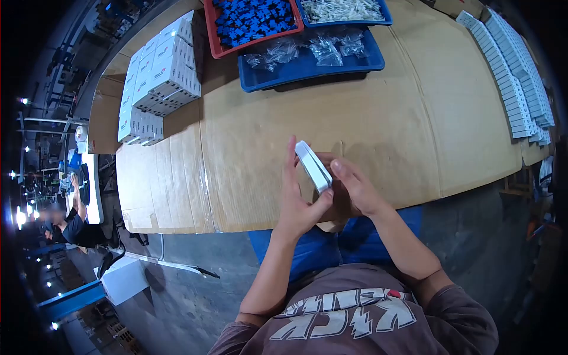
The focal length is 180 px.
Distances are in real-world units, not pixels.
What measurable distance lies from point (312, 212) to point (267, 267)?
0.158 meters

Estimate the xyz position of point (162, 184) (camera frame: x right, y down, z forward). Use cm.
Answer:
(-42.2, 0.7, 50.1)

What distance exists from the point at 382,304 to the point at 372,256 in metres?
0.152

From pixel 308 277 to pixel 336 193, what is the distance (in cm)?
20.7

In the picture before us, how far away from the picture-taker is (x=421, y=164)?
1.176ft

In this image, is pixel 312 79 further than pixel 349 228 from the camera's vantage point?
No

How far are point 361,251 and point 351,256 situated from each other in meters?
0.027

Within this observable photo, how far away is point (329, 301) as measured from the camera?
11.35 inches

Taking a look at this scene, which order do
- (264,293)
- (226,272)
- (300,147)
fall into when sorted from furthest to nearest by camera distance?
(226,272) → (264,293) → (300,147)

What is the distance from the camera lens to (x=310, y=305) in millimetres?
293

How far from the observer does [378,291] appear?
0.274 metres

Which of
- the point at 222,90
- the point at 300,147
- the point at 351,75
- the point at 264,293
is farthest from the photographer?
the point at 222,90

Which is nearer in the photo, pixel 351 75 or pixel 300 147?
pixel 300 147

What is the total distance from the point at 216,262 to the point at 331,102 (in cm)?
142.6

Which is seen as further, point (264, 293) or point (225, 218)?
point (225, 218)

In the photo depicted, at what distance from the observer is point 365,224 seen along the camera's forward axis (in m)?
0.432

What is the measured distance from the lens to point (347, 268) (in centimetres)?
36.0

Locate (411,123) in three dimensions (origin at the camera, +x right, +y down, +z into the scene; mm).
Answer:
(302, -145, 358)

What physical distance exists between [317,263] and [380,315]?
22.1 cm

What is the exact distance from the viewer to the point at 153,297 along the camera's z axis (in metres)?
1.525

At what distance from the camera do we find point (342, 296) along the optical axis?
288 mm

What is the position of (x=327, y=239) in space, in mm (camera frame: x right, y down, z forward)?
(101, 150, 455)

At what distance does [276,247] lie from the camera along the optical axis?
1.114ft
